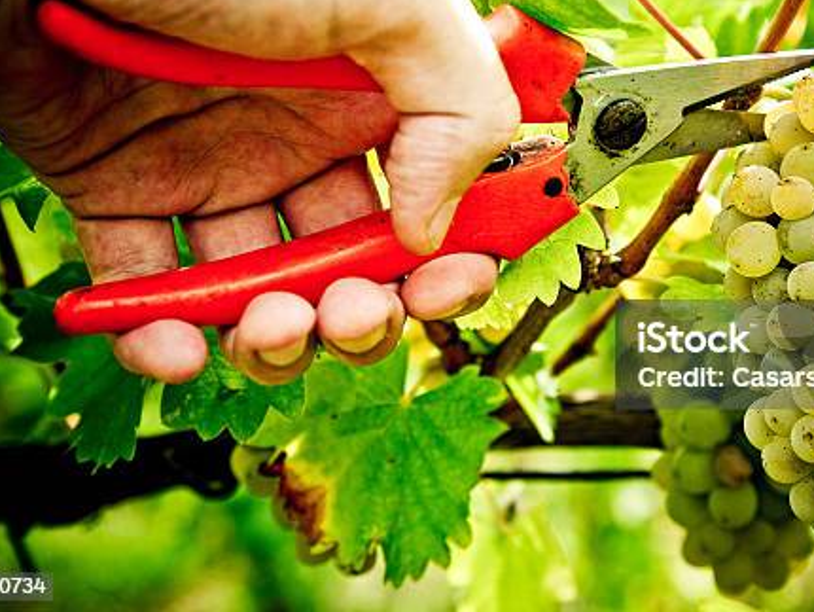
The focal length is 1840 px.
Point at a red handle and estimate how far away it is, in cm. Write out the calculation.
Position in the image: (214, 67)
Opposite edges: (44, 33), (578, 71)
Apparent span = sqrt((578 - 44)^2 + (71 - 33)^2) = 535 px
True span ≈ 12.2 cm
Distance from the camera = focal length * true span / apparent span = 1840 * 12.2 / 535 = 42.0 cm
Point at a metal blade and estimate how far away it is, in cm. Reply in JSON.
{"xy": [663, 110], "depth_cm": 44.4}
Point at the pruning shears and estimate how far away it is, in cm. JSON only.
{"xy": [481, 215], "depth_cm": 43.9}
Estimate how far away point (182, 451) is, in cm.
57.4
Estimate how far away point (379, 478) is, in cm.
53.7
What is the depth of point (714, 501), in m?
0.529
